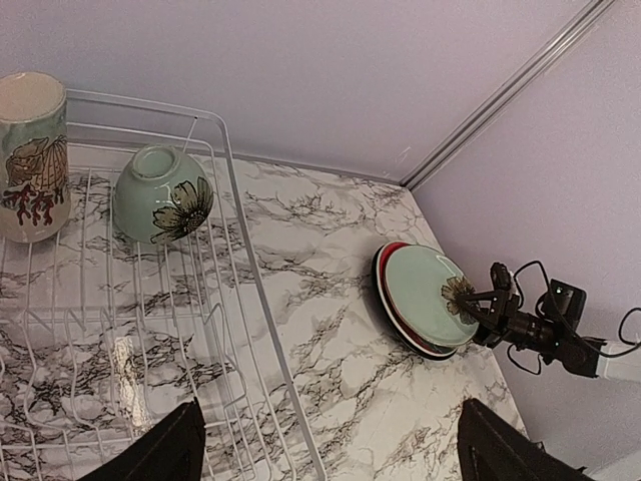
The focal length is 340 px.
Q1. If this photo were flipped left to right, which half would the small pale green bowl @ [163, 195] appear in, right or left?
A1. right

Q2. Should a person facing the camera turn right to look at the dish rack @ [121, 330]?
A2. yes

